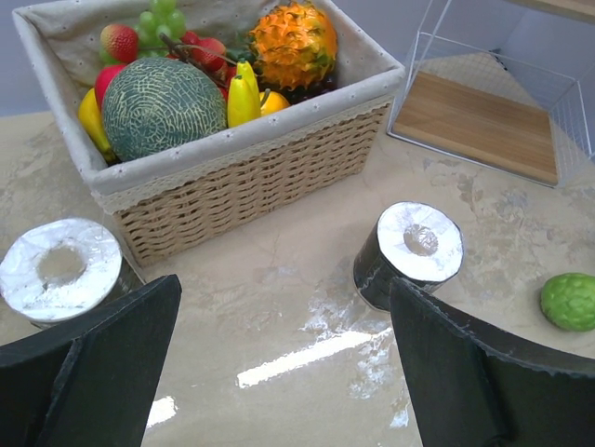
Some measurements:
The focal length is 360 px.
Weighing point (435, 398) against point (399, 159) for camera distance, the nearer is point (435, 398).
In this photo, of point (322, 352) and point (506, 146), the one closer to the camera is point (322, 352).
The scene depth at point (255, 251) is 0.468m.
Comparing point (440, 249) with point (183, 141), the nearer to the camera is point (183, 141).
